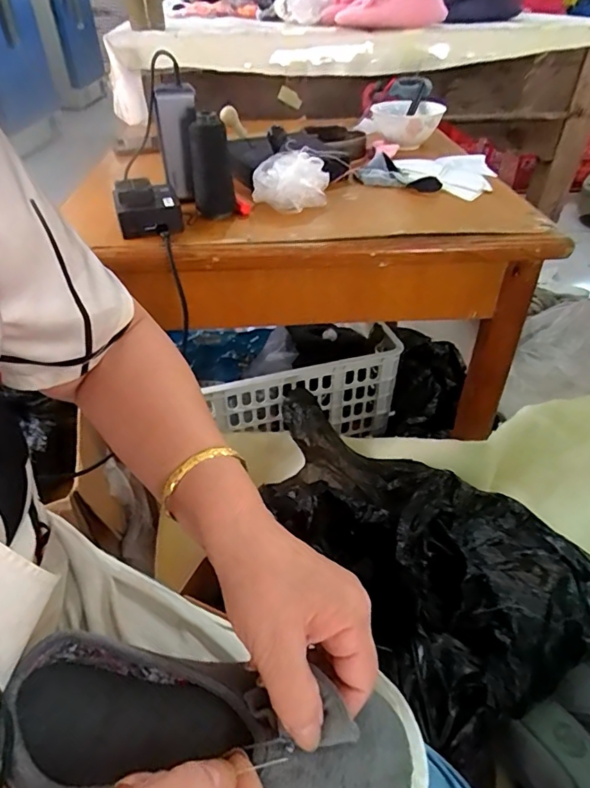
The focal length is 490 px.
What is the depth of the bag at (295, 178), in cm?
63.0
